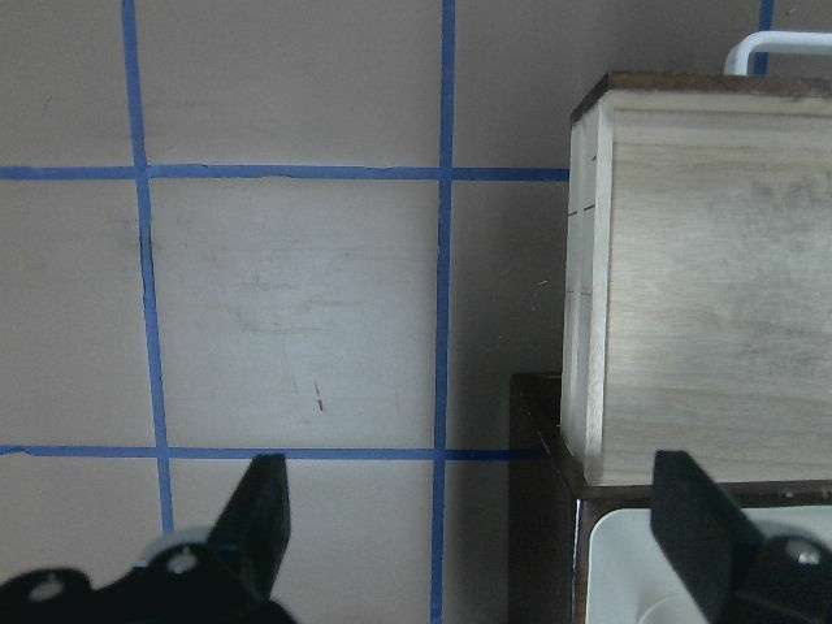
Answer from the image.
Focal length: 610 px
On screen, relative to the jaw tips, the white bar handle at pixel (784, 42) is higher.
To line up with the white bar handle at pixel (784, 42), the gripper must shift right.
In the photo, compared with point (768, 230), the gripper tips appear lower.
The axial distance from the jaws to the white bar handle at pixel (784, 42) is 21.6 cm.
